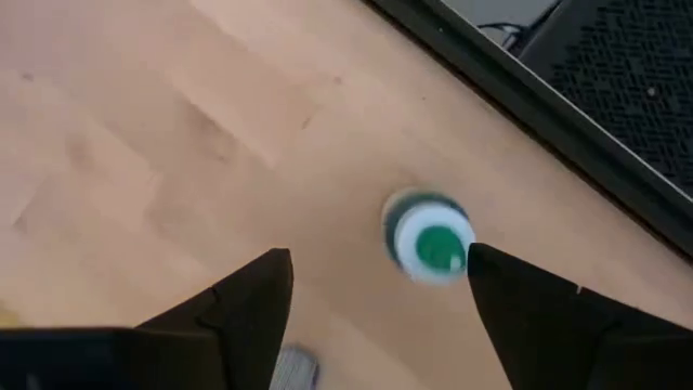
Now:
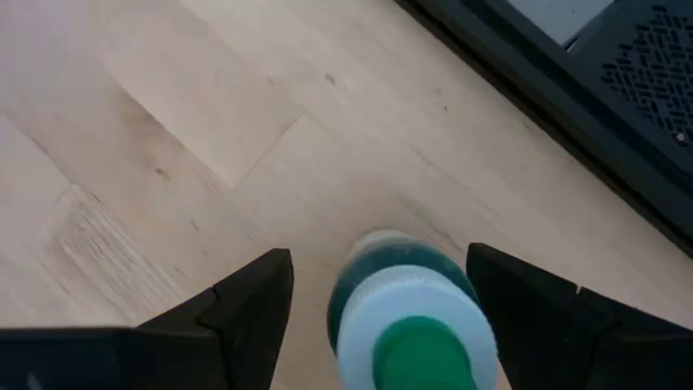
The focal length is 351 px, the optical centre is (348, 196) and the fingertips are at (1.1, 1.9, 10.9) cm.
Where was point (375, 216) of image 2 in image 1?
[385, 183]
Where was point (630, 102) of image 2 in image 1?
[576, 100]
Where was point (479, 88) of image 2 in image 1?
[449, 82]
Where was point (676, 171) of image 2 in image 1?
[602, 151]
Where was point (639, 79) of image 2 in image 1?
[584, 77]
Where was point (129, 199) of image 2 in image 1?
[201, 181]
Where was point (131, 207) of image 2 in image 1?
[203, 186]
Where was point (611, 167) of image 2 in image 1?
[551, 139]
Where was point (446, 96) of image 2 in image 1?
[424, 89]
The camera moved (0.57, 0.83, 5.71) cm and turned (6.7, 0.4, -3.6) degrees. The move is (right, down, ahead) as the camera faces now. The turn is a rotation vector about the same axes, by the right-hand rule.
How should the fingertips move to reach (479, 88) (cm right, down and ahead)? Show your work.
Match in image 1: (449, 82)
Lens distortion: small
Corrected for the turn = (449, 82) rotated by (-6.7, -0.4, 3.6) degrees = (449, 132)
Shift in y = 132 - 88 = 44 px
Pixels from centre = 132 - 196 = -64 px
Depth = (focal length * move down - pixels from centre * move ahead) / shift = (351 * 0.83 - (-64) * 5.71) / 44 = (291.33 - (-365.44)) / 44 = 656.77 / 44 = 14.9 cm
Right of the camera = (x - centre x) * depth / focal length = (479 - 348) * 14.9 / 351 = 5.6 cm
Down from the camera = (y - centre y) * depth / focal length = (88 - 196) * 14.9 / 351 = -4.6 cm
From the fingertips = (right, down, depth) - fingertips = (5.6, -4.6, 14.9) - (1.1, 1.9, 10.9) = (4.5, -6.5, 4.0) cm
Would the fingertips close on that exact spot? no
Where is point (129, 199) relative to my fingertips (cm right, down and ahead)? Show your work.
Match in image 1: (201, 181)
Lens distortion: small
Corrected for the turn = (201, 181) rotated by (-6.7, -0.4, 3.6) degrees = (198, 213)
Shift in x = 198 - 129 = 69 px
Pixels from centre = 198 - 348 = -150 px
Depth = (focal length * move right - pixels from centre * move ahead) / shift = (351 * 0.57 - (-150) * 5.71) / 69 = (200.07 - (-856.5)) / 69 = 1056.57 / 69 = 15.3 cm
Right of the camera = (x - centre x) * depth / focal length = (129 - 348) * 15.3 / 351 = -9.5 cm
Down from the camera = (y - centre y) * depth / focal length = (199 - 196) * 15.3 / 351 = 0.1 cm
From the fingertips = (right, down, depth) - fingertips = (-9.5, 0.1, 15.3) - (1.1, 1.9, 10.9) = (-10.6, -1.8, 4.4) cm
Would the fingertips close on that exact spot? no
